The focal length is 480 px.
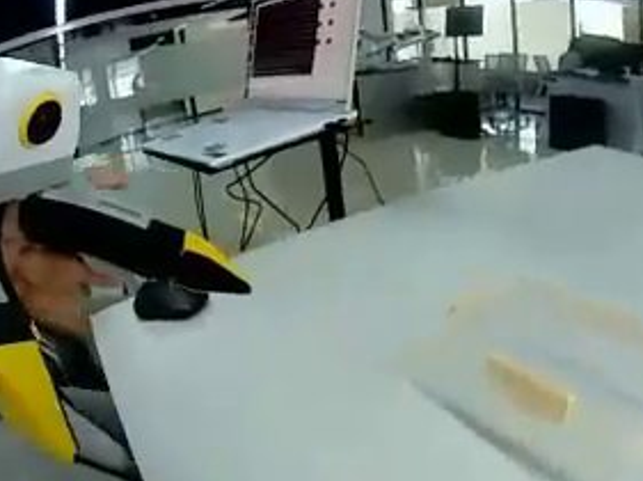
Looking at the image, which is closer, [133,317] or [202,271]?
[202,271]

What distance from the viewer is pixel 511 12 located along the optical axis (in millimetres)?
5006

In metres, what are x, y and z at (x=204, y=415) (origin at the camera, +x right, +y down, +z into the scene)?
(-0.096, 0.140, 0.365)

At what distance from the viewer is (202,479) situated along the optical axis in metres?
0.301

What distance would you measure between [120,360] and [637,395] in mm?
481

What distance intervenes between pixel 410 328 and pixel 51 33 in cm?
649.4

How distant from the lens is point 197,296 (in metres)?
0.538

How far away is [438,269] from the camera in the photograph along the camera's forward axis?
54.1 cm

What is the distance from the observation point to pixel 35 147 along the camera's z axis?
20.1 centimetres

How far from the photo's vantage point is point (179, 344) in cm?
47.2

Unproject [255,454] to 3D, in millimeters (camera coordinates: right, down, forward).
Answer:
(-49, 152, 318)

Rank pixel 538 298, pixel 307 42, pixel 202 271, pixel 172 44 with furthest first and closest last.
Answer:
pixel 172 44 > pixel 307 42 > pixel 538 298 > pixel 202 271

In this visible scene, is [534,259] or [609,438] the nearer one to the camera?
[609,438]

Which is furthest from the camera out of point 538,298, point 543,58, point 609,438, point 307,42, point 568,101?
point 543,58

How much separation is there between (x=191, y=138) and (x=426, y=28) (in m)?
5.649

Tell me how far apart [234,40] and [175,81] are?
86.9 cm

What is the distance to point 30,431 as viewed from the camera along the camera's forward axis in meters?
0.135

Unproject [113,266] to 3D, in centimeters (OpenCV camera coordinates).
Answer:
(-11.5, 1.2, 24.9)

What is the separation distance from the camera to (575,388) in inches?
12.73

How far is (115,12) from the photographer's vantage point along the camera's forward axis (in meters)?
5.132

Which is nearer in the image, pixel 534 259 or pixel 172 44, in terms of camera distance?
pixel 534 259

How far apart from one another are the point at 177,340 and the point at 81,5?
635.5cm

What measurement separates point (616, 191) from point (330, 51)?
1.779 feet
